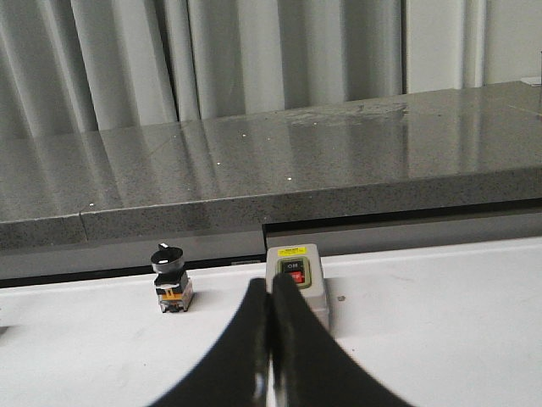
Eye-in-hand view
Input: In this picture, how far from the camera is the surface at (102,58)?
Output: About 109.3 centimeters.
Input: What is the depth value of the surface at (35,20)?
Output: 108.2 centimeters from the camera.
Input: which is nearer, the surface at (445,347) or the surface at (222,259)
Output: Pretty sure it's the surface at (445,347).
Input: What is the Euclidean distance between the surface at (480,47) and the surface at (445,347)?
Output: Close to 86.9 centimeters.
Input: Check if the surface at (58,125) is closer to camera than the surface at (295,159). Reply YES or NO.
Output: NO.
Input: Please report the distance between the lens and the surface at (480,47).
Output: 100.2 centimeters or so.
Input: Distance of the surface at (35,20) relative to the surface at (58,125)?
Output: About 27.3 centimeters apart.
